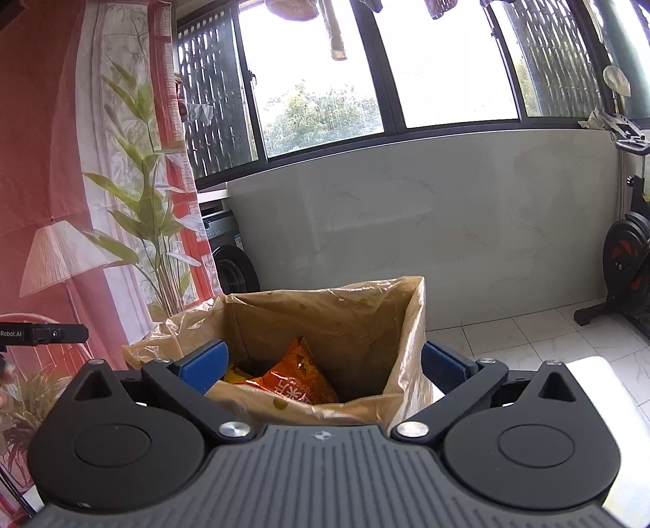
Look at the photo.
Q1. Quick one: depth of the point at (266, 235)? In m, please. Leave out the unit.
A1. 1.612

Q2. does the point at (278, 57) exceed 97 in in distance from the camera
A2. no

